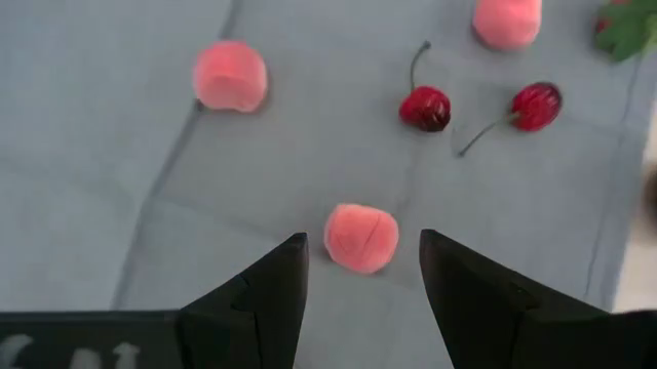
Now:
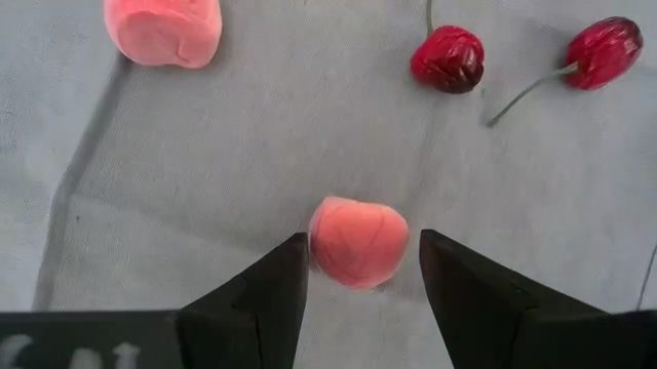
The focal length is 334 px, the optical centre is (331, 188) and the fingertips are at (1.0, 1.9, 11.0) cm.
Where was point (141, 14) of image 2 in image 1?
[219, 77]
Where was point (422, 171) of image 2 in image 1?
[409, 187]
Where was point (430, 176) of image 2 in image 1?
[416, 190]
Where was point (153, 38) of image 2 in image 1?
[223, 92]
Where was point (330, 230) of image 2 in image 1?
[340, 227]
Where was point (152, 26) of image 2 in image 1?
[224, 84]
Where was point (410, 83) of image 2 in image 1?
[399, 124]
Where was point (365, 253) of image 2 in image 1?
[366, 245]
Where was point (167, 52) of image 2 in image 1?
[230, 101]
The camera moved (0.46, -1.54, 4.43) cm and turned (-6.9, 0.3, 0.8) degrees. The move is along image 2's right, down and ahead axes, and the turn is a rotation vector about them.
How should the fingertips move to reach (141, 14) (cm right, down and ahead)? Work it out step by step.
Match in image 1: (219, 77)
Lens distortion: small
With the camera's turn undone = (219, 77) rotated by (6.9, -0.3, -0.8) degrees = (210, 32)
Disparity in x = 210 - 141 = 69 px
Pixels from centre = 210 - 331 = -121 px
Depth = (focal length * move right - pixels from centre * move ahead) / disparity = (334 * 0.46 - (-121) * 4.43) / 69 = (153.64 - (-536.03)) / 69 = 689.67 / 69 = 10.0 cm
Right of the camera = (x - centre x) * depth / focal length = (141 - 331) * 10.0 / 334 = -5.7 cm
Down from the camera = (y - centre y) * depth / focal length = (14 - 188) * 10.0 / 334 = -5.2 cm
Offset = (right, down, depth) - fingertips = (-5.7, -5.2, 10.0) - (1.0, 1.9, 11.0) = (-6.7, -7.1, -1.0) cm
Between the fingers? no
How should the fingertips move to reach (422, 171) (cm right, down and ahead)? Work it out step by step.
Match in image 1: (409, 187)
Lens distortion: small
With the camera's turn undone = (409, 187) rotated by (6.9, -0.3, -0.8) degrees = (407, 146)
Disparity in y = 146 - 171 = -25 px
Pixels from centre = 146 - 188 = -42 px
Depth = (focal length * move down - pixels from centre * move ahead) / disparity = (334 * (-1.54) - (-42) * 4.43) / (-25) = (-514.36 - (-186.06)) / (-25) = -328.3 / (-25) = 13.1 cm
Right of the camera = (x - centre x) * depth / focal length = (422 - 331) * 13.1 / 334 = 3.6 cm
Down from the camera = (y - centre y) * depth / focal length = (171 - 188) * 13.1 / 334 = -0.7 cm
Offset = (right, down, depth) - fingertips = (3.6, -0.7, 13.1) - (1.0, 1.9, 11.0) = (2.6, -2.6, 2.1) cm
Between the fingers? no
